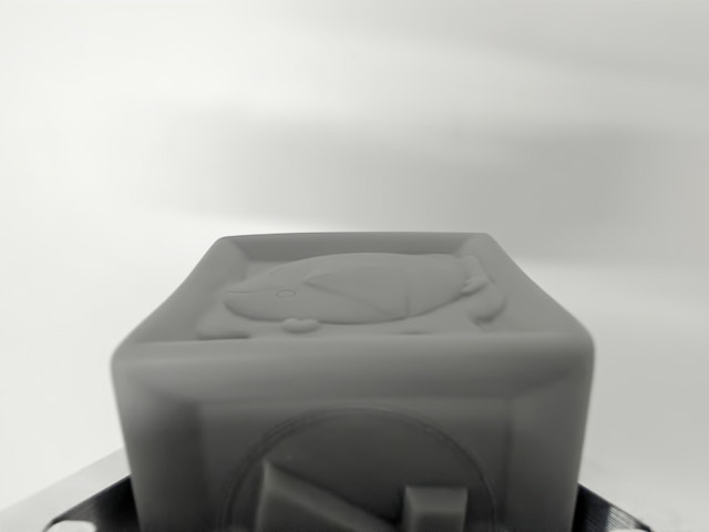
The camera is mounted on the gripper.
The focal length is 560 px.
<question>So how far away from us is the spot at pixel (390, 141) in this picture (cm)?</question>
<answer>25.0</answer>
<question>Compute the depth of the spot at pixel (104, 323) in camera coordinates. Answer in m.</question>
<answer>0.276</answer>
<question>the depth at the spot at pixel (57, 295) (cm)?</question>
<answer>27.2</answer>
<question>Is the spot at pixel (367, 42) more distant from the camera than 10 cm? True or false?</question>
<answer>True</answer>
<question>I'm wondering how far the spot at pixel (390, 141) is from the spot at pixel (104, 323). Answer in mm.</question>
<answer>164</answer>
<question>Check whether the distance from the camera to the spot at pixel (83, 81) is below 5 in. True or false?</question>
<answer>False</answer>
